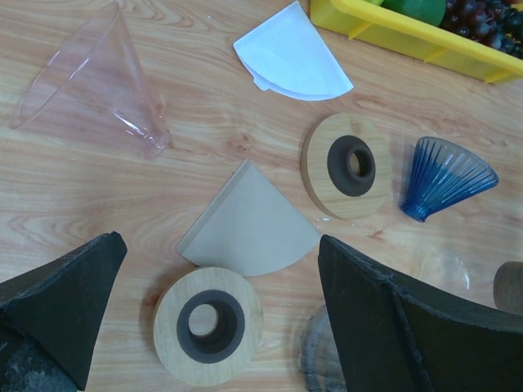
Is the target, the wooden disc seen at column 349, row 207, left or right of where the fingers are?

right

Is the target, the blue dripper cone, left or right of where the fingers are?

right

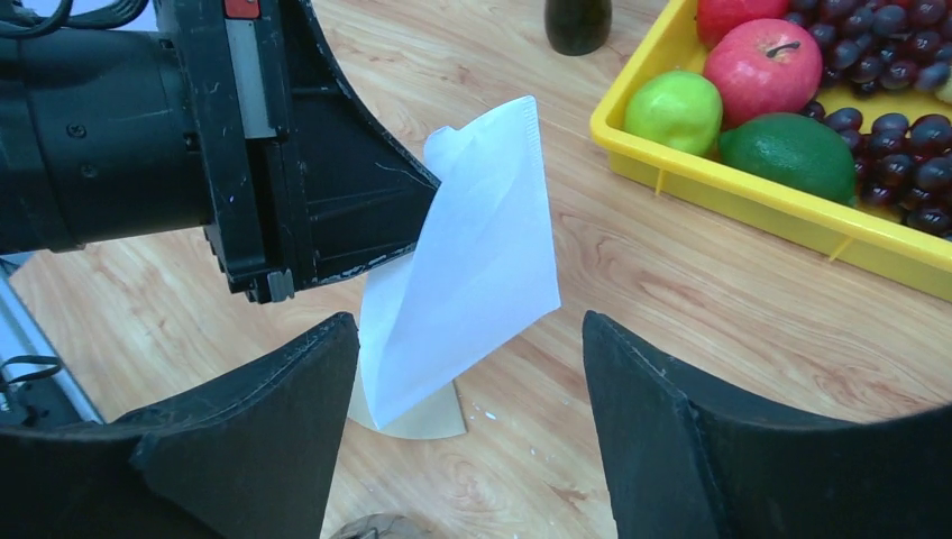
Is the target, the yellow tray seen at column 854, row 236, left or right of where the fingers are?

right

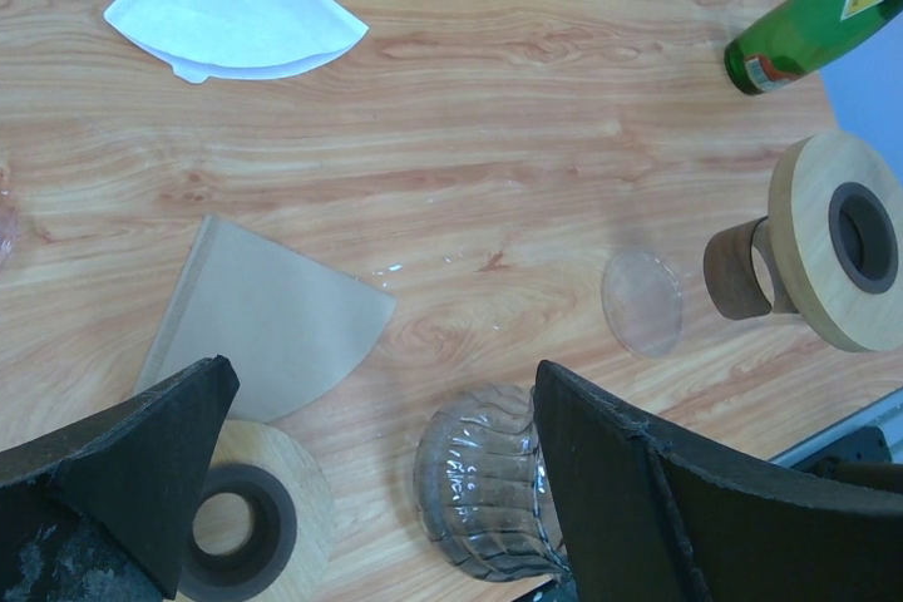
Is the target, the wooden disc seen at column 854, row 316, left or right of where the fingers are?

right

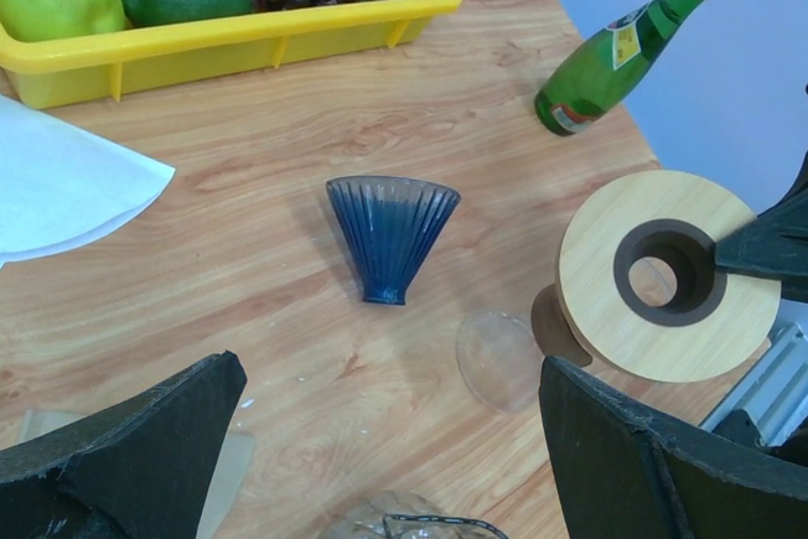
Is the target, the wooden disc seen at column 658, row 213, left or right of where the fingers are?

right

